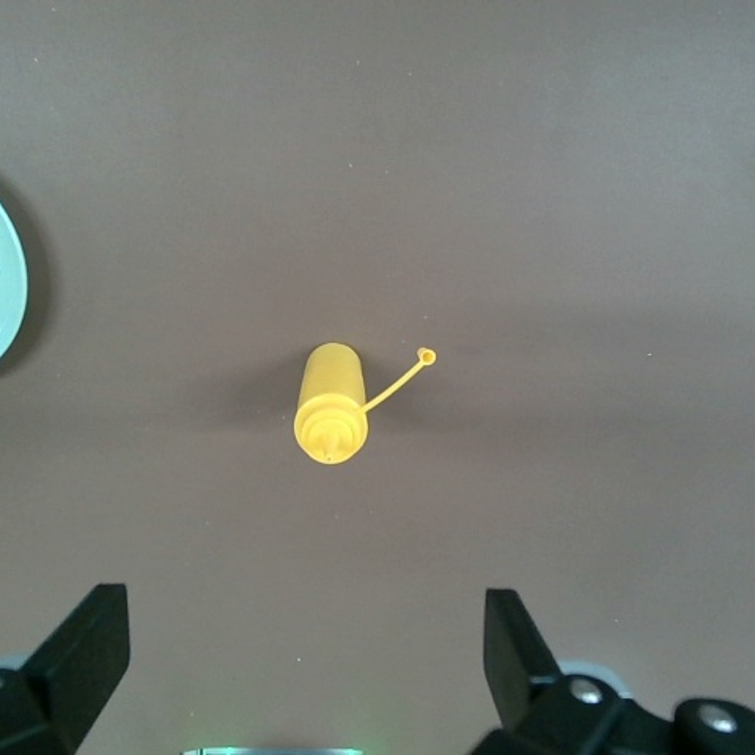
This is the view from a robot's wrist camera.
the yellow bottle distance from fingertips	21.7 cm
